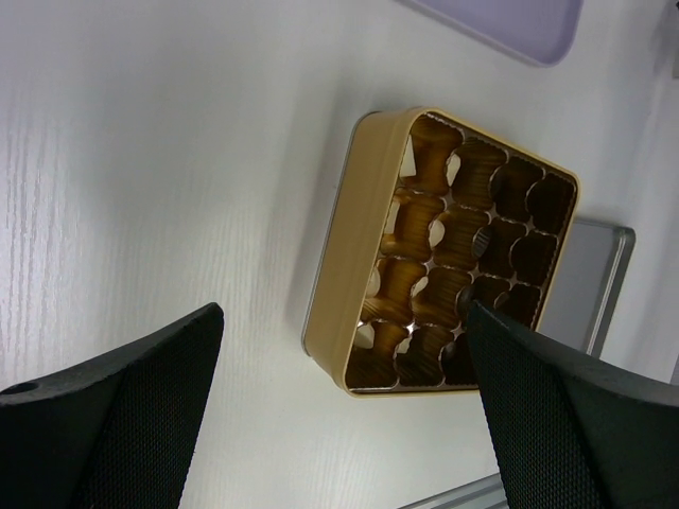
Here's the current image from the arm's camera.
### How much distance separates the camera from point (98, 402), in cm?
7.6

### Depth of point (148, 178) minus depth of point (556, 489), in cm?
13.6

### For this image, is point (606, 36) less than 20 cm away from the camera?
No

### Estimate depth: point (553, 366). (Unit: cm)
8.7

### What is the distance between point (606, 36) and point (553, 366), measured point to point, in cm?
42.4

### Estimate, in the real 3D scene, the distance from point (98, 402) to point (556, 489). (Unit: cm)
9.2

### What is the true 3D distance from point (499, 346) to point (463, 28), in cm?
26.6

